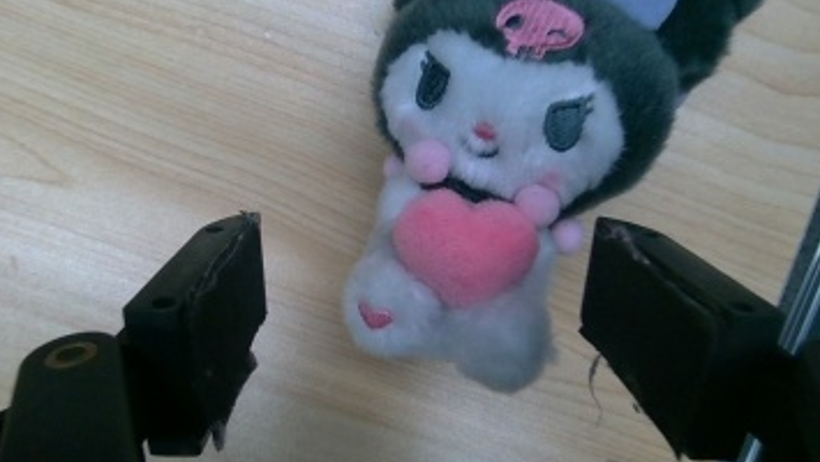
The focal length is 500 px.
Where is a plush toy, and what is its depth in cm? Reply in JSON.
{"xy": [507, 162], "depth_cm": 11.5}
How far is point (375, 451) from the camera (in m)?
0.162
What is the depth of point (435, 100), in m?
0.117
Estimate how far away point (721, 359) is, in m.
0.068
